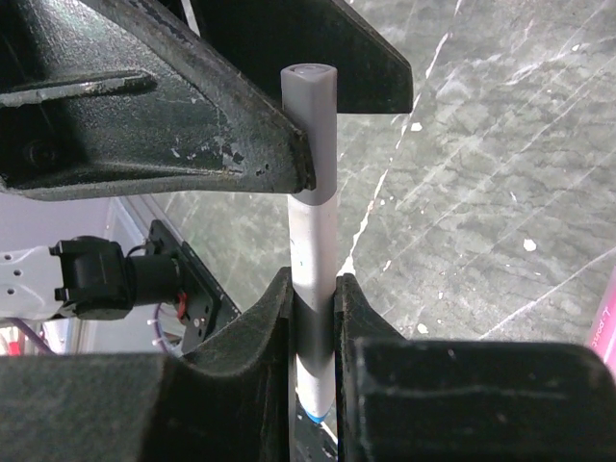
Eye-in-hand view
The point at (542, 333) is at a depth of 22.8 cm.
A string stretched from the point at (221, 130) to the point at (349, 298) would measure 5.5 cm.
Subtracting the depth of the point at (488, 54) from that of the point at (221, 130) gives -16.7 cm.
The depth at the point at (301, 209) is 10.2 cm.
